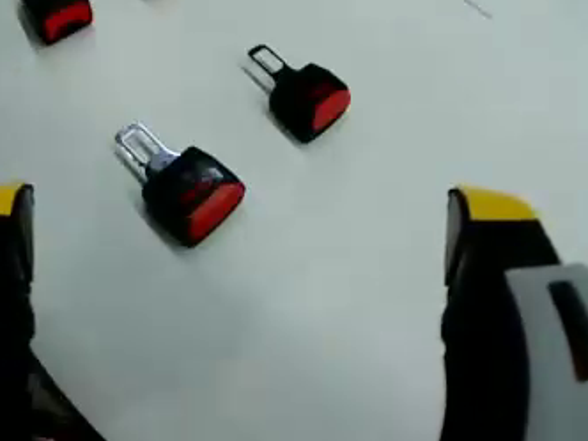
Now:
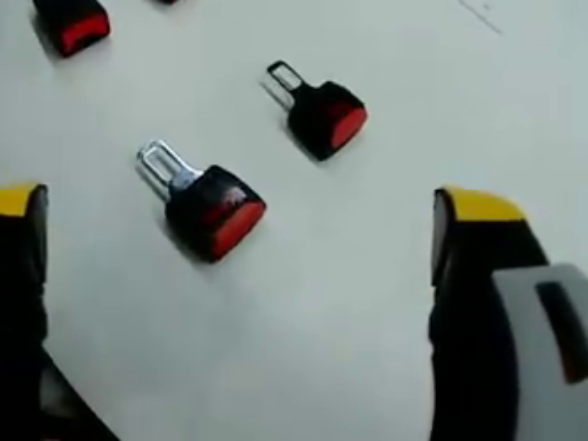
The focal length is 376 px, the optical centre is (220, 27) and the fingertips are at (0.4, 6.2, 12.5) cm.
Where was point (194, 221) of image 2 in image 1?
[172, 204]
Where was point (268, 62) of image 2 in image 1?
[249, 46]
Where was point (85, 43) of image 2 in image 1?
[68, 30]
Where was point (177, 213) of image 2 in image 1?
[155, 195]
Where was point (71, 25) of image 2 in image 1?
[55, 13]
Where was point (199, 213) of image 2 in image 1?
[177, 195]
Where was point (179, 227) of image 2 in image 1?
[157, 210]
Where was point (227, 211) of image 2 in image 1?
[205, 192]
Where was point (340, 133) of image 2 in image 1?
[323, 116]
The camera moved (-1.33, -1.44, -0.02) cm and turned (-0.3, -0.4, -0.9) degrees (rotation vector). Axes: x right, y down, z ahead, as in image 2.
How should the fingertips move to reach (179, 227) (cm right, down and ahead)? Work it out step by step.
In image 1: (157, 210)
Lens distortion: too large to triangulate
Depth ≈ 20.5 cm
Right of the camera ≈ -2.5 cm
Down from the camera ≈ 12.2 cm
Offset = (right, down, depth) - fingertips = (-2.5, 12.2, 20.5) - (0.4, 6.2, 12.5) = (-2.9, 6.0, 8.0) cm
Would closing now pinch that exact spot? no
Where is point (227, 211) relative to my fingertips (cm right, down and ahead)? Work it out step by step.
In image 1: (205, 192)
Lens distortion: too large to triangulate
Depth ≈ 19.9 cm
Right of the camera ≈ 0.4 cm
Down from the camera ≈ 10.7 cm
Offset = (right, down, depth) - fingertips = (0.4, 10.7, 19.9) - (0.4, 6.2, 12.5) = (0.0, 4.5, 7.4) cm
Would closing now pinch that exact spot? no
